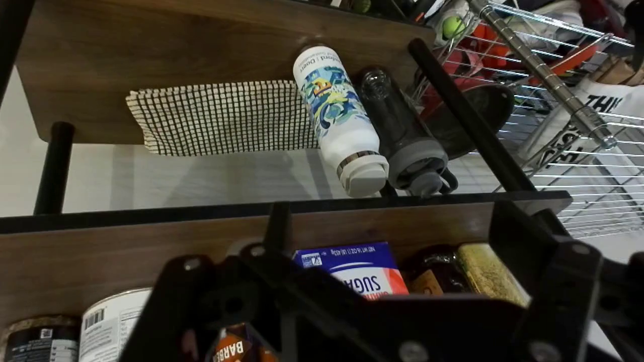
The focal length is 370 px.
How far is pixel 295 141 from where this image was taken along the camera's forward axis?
2.252 ft

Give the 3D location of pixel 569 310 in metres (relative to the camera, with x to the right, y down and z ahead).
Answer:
(0.056, 0.029, 0.084)

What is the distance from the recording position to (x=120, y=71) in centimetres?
50.2

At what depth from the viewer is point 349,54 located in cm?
58.5

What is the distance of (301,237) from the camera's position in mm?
307

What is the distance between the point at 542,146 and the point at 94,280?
104.7 centimetres

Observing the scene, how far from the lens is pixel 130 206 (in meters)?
0.65

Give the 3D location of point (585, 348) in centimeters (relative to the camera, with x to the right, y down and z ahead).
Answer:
(5.0, 3.2, 7.1)

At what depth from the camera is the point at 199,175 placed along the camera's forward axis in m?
0.74

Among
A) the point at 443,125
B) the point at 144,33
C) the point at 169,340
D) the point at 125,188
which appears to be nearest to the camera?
the point at 169,340

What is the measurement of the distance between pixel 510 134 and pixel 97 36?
3.272 feet

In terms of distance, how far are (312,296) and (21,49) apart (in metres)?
0.54

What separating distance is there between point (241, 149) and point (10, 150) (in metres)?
0.39

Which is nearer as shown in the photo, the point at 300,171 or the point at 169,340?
the point at 169,340

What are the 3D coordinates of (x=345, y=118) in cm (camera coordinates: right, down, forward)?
(2.7, -7.8, 46.1)

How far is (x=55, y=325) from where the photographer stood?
0.29 meters

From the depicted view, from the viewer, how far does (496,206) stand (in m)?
0.16

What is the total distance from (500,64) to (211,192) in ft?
2.62

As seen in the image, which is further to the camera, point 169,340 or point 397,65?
point 397,65

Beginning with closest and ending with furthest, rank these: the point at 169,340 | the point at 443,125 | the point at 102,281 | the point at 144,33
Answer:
the point at 169,340 → the point at 102,281 → the point at 144,33 → the point at 443,125

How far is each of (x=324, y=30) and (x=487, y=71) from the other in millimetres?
612

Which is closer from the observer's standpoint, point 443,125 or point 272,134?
point 272,134

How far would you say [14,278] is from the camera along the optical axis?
24.2 centimetres
